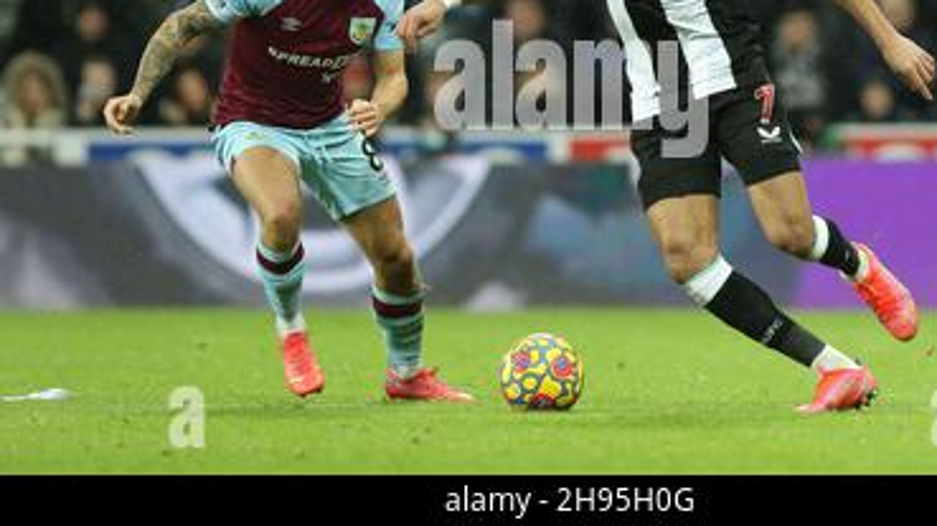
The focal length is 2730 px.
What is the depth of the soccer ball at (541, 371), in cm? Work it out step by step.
Opposite edges: (498, 373), (583, 373)
True span: about 31.4 cm
Span in the image = 583 - 498 = 85 px
Distance = focal length * true span / span in the image = 2730 * 31.4 / 85 = 1008.5 cm
